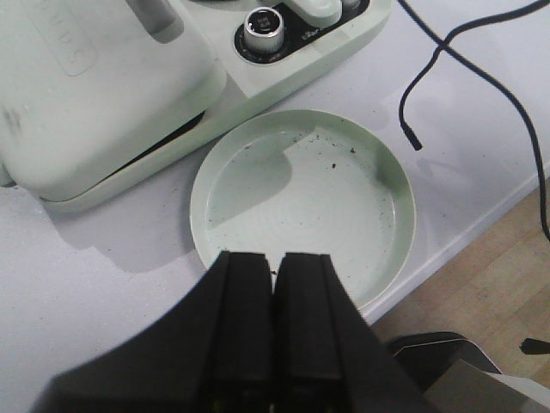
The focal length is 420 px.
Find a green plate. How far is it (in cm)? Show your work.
Location: (296, 181)
Edges: (199, 172), (413, 228)
Size in the image = √((413 - 199)² + (228 - 172)²) = 221 px
Real size ≈ 18.3 cm
Depth = focal length · real size / size in the image = 420 · 18.3 / 221 = 34.8 cm
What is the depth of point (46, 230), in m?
0.356
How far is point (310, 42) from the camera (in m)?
0.359
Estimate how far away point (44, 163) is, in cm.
27.4
